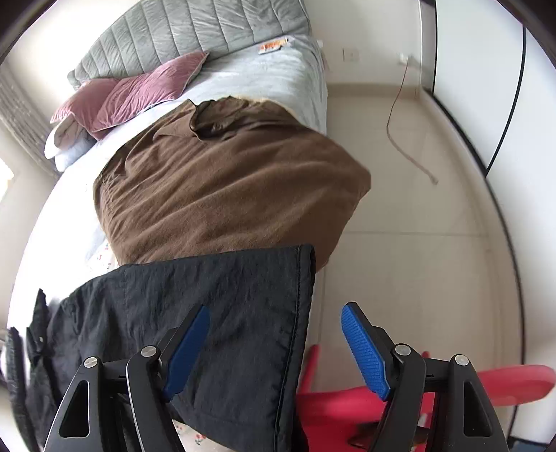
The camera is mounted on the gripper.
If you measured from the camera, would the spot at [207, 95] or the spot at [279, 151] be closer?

The spot at [279, 151]

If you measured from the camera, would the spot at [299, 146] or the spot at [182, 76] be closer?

The spot at [299, 146]

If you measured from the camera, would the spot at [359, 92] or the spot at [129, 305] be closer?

The spot at [129, 305]

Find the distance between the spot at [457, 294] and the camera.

49.6 centimetres

